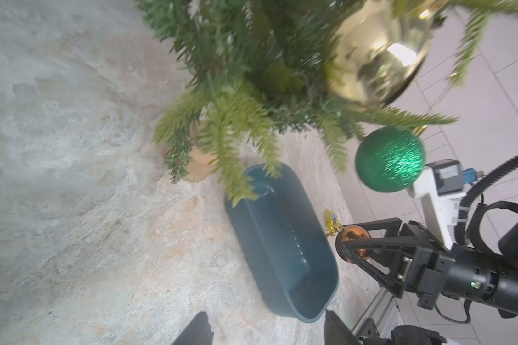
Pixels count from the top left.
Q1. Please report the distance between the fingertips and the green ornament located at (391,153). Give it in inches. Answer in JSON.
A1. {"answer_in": 6.2}

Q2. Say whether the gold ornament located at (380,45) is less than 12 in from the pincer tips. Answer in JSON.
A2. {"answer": true}

